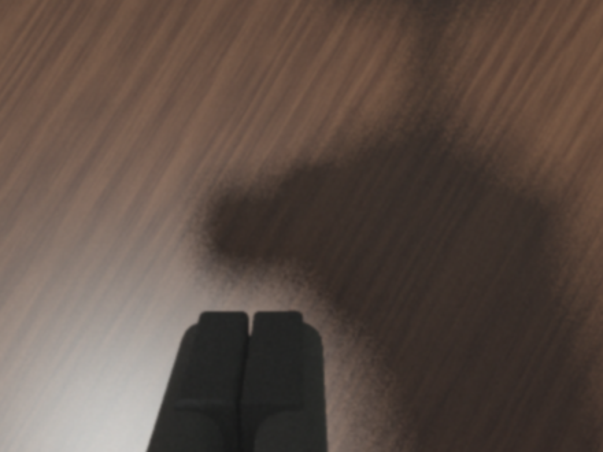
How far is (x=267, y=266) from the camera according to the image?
238 millimetres

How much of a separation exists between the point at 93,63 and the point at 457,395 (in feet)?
0.546

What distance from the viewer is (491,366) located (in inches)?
9.55

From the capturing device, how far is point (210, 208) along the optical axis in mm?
237

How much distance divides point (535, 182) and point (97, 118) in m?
0.152

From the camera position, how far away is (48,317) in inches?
9.14

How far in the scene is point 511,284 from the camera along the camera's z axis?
0.800 feet

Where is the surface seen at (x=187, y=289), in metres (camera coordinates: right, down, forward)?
(-0.038, 0.021, 0.236)

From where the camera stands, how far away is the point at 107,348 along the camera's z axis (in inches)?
9.19

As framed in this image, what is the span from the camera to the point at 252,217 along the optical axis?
0.238 metres

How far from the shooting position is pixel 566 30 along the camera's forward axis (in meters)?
0.247

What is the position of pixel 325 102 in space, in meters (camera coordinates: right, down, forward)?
(0.008, -0.043, 0.240)

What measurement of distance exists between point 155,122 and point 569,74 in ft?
0.476

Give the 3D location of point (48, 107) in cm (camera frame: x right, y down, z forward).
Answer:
(-8.5, -4.0, 23.4)

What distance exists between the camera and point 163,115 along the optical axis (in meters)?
0.236
